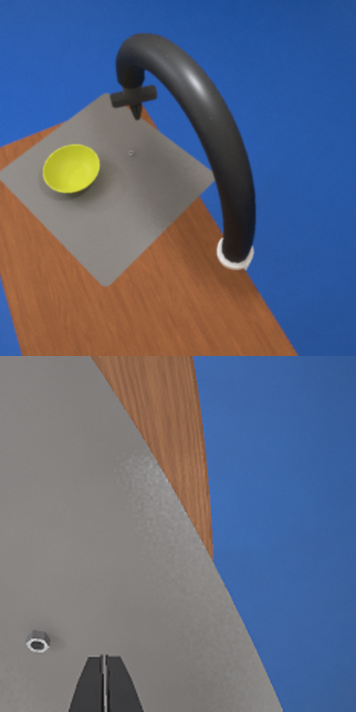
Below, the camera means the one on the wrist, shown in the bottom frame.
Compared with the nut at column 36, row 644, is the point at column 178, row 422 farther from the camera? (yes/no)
no
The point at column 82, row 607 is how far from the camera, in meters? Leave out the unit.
0.188
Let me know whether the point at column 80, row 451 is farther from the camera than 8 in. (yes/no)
no
